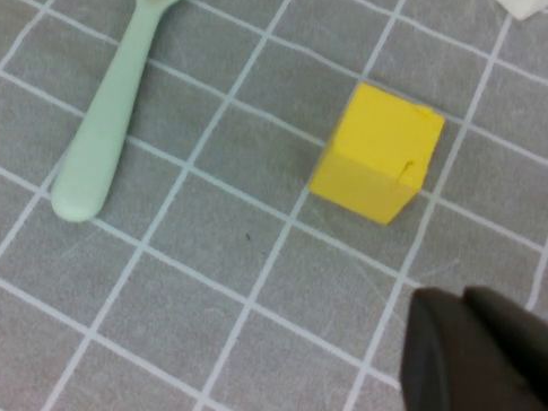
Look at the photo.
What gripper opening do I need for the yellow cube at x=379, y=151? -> roughly 3.6 cm
